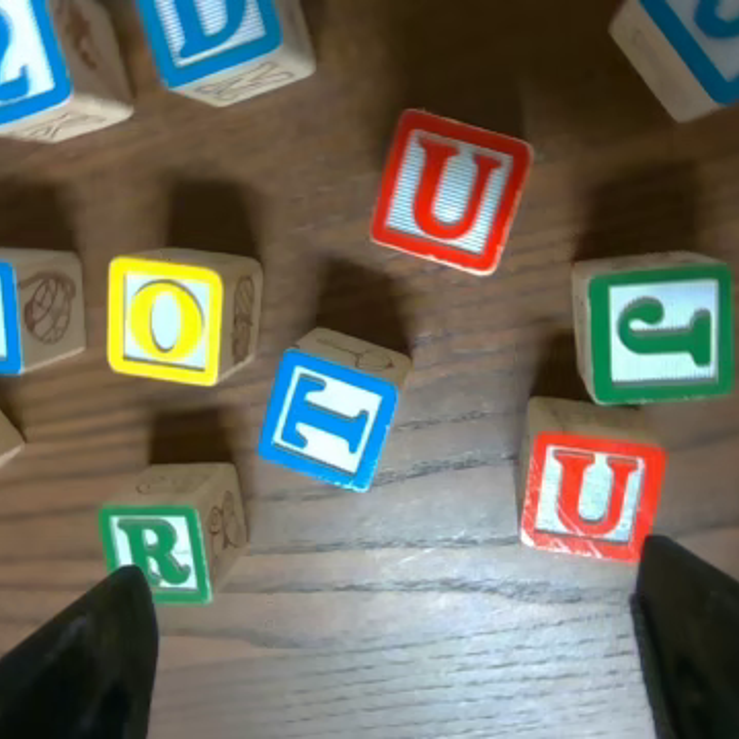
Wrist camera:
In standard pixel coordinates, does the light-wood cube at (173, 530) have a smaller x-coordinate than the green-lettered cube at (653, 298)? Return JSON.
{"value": "yes"}
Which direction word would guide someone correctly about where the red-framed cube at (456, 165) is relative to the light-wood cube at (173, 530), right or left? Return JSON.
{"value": "right"}
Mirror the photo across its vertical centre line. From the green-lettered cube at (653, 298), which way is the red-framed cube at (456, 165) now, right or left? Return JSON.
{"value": "right"}
